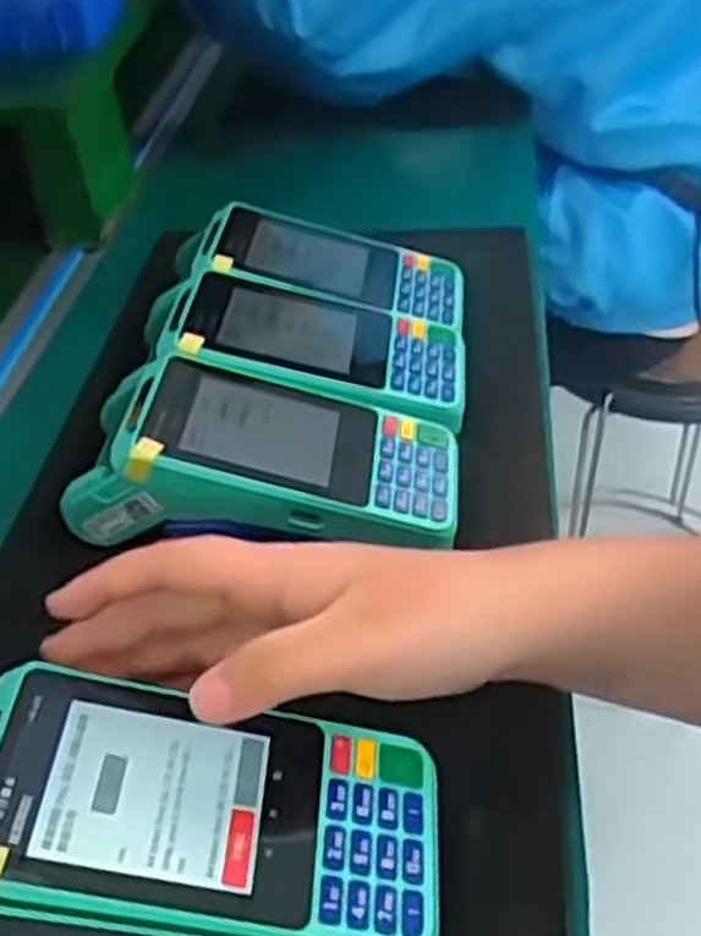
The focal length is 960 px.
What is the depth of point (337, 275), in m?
0.536
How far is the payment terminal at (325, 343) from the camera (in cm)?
49.5
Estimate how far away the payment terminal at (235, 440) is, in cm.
43.4
